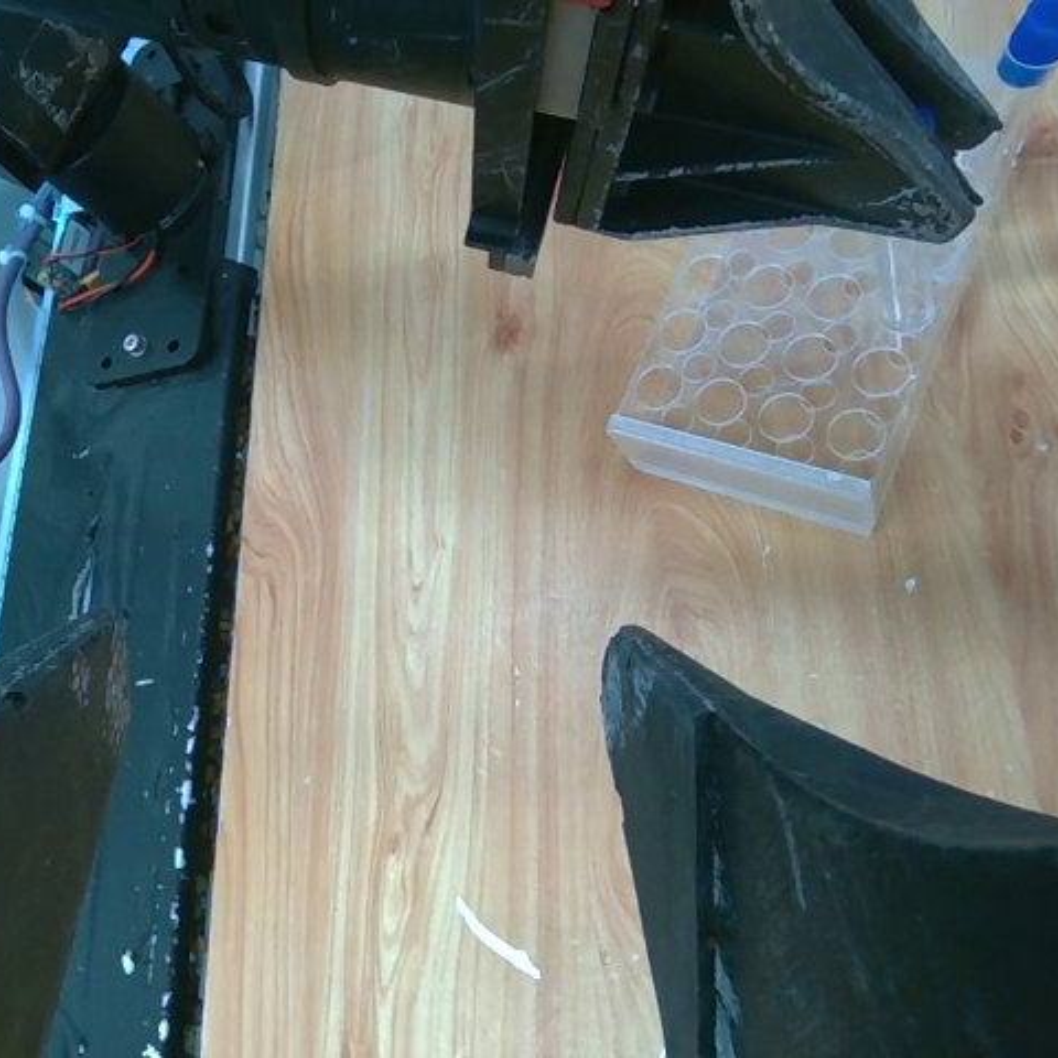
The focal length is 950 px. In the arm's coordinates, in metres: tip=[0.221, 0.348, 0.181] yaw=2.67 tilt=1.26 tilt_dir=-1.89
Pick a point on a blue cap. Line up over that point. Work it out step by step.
Blue cap: pixel (1030, 54)
Spot straight below the gripper: (615, 752)
Offset right in the picture ≈ 0.127 m
Offset up in the picture ≈ 0.137 m
Picture right, in the arm's axes = (cos(yaw), sin(yaw)) = (cos(2.67), sin(2.67)) = (-0.891, 0.454)
Picture up, in the arm's axes = (-sin(yaw), cos(yaw)) = (-0.454, -0.891)
Move = offset right × picture right + offset up × picture up = 0.127 × (-0.891, 0.454) + 0.137 × (-0.454, -0.891) = (-0.175, -0.064) m
Target = tip + move = (0.221, 0.348) + (-0.175, -0.064) = (0.046, 0.284) m
Length of the move = √((-0.175)² + (-0.064)²) = 0.186 m
Lined up already (within 0.02 m)? 0.186 ≥ 0.02, so no
